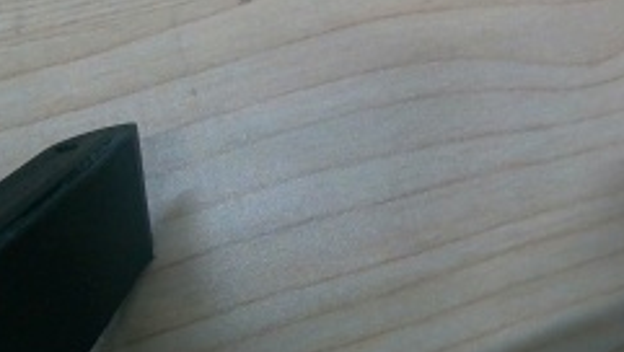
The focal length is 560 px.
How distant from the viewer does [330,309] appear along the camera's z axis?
0.315 feet

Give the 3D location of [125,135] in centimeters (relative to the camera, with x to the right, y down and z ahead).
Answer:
(-2.6, -0.6, 8.3)

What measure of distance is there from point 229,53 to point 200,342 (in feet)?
0.182

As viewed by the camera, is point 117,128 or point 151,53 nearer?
point 117,128

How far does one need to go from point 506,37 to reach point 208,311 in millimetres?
77

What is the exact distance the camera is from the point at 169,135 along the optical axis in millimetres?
110

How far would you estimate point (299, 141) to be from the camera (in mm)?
107

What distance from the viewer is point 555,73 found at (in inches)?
4.20

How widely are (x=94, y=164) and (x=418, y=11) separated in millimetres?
71

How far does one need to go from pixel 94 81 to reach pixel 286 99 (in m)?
0.039

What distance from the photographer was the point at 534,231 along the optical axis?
97 millimetres

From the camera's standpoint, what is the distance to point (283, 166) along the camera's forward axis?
10.6 centimetres

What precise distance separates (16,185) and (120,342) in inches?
1.45

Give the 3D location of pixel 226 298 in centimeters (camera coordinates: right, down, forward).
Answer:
(-1.4, 2.0, 9.9)

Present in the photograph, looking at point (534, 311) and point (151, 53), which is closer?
point (534, 311)

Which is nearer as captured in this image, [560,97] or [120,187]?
[120,187]

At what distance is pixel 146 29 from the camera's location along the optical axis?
119mm

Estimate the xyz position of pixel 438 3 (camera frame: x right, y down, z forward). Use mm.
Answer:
(27, -36, 114)

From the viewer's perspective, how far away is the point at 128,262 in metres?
0.086

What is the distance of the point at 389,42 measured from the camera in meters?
0.112
